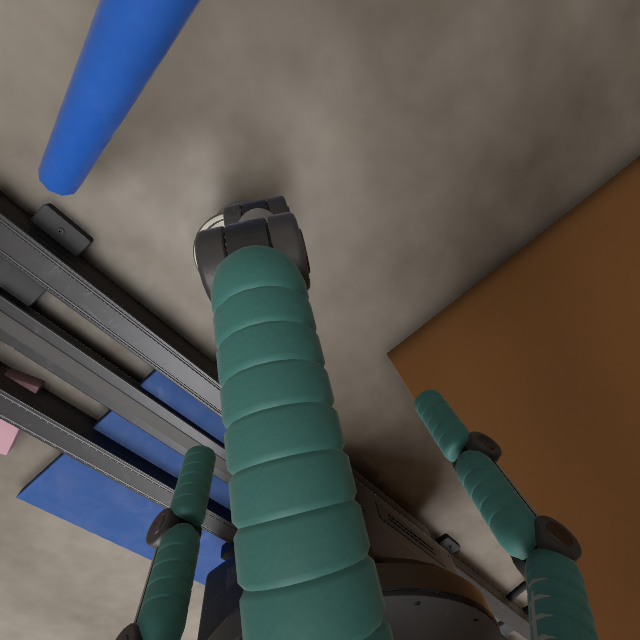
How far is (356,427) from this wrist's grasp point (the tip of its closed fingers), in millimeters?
480

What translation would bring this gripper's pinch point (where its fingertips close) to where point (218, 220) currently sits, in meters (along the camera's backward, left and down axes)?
(-0.159, 0.087, -0.120)

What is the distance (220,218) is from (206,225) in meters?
0.015

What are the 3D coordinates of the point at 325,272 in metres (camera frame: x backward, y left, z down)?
(-0.494, -0.008, -0.067)

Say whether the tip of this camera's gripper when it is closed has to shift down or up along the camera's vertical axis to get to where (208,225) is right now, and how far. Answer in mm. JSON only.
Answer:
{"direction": "up", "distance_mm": 115}

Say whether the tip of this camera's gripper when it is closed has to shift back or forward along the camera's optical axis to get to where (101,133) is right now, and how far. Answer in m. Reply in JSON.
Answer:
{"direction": "forward", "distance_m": 0.089}

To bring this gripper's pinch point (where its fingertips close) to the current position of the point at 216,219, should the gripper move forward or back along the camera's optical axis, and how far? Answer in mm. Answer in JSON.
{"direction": "forward", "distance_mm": 159}

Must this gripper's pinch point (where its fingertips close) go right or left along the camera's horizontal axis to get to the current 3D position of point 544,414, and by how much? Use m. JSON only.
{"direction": "right", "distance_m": 0.221}

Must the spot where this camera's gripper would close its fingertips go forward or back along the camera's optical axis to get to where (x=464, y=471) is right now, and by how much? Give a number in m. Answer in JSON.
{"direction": "back", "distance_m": 0.029}

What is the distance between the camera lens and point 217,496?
0.618 meters

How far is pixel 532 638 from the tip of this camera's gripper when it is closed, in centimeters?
11.9

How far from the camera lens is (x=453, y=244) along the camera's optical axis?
50.3 centimetres

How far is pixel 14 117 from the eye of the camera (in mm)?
376

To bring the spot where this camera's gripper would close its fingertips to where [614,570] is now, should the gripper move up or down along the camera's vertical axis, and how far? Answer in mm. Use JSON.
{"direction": "down", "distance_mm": 140}

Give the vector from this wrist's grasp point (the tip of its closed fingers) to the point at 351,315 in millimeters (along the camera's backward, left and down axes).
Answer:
(-354, -56, -32)

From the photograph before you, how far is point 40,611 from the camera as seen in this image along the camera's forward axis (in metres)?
0.707

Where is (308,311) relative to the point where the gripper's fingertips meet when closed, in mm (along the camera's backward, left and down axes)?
(120, -7, -27)

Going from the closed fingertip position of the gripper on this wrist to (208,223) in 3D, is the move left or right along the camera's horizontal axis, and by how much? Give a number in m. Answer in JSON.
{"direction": "left", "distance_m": 0.097}
